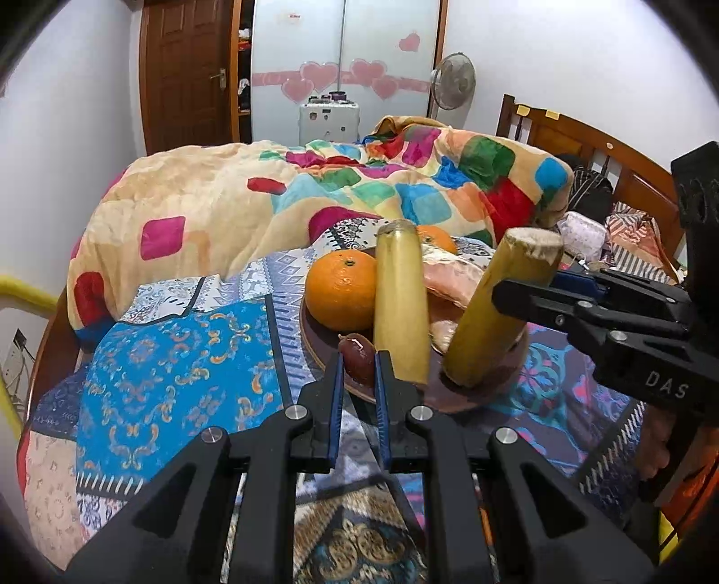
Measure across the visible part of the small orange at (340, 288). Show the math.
Actual span ≈ 6.0 cm
Opposite edges: (337, 330), (343, 250)
Span in pixels = √((343 - 337)² + (330 - 250)²) = 80 px
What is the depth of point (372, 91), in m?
1.640
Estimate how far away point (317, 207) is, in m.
0.410
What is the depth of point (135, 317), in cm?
27.5
